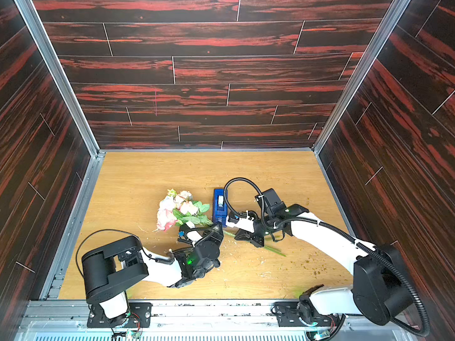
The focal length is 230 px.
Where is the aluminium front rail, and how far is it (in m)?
(226, 321), 0.744 m
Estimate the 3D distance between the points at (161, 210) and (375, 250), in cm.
57.6
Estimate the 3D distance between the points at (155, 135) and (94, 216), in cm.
47.9
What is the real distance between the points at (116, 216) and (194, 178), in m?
0.389
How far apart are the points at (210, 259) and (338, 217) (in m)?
0.666
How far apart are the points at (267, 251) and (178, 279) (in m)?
0.420
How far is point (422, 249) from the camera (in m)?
0.676
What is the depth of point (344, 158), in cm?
102.6
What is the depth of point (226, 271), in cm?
84.1
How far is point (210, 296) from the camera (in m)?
0.794
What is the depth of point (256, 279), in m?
0.829
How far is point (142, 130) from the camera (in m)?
1.154
